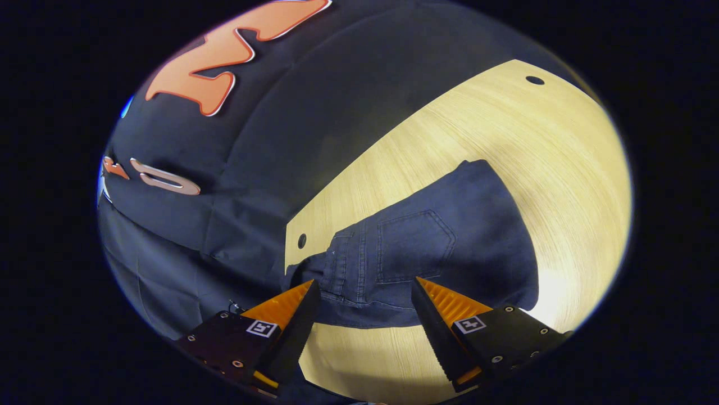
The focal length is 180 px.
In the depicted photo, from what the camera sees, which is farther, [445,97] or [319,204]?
[319,204]

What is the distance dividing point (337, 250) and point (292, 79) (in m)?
0.383

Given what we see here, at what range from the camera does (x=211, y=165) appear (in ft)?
1.153

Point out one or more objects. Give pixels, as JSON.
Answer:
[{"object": "pale wooden counter", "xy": [533, 169]}]

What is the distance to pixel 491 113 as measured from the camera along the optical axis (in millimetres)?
226

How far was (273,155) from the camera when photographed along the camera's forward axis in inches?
15.85

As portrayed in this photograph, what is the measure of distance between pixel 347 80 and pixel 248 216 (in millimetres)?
591

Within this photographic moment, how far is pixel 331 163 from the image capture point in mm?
487

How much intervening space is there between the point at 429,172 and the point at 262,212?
1.888 feet

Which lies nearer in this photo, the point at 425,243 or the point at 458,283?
the point at 458,283

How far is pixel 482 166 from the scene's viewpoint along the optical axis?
21.1 centimetres

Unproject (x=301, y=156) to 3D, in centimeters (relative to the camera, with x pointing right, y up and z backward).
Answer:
(-15.4, 15.1, -43.2)

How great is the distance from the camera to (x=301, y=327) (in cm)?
8.6

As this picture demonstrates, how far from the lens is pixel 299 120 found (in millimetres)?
335

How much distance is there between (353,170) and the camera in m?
0.482

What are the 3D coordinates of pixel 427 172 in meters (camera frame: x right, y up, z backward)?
(0.121, 0.070, -0.303)

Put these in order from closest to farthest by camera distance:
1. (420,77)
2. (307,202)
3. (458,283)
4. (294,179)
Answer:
(458,283), (420,77), (294,179), (307,202)

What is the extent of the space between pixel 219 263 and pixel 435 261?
32.62 inches
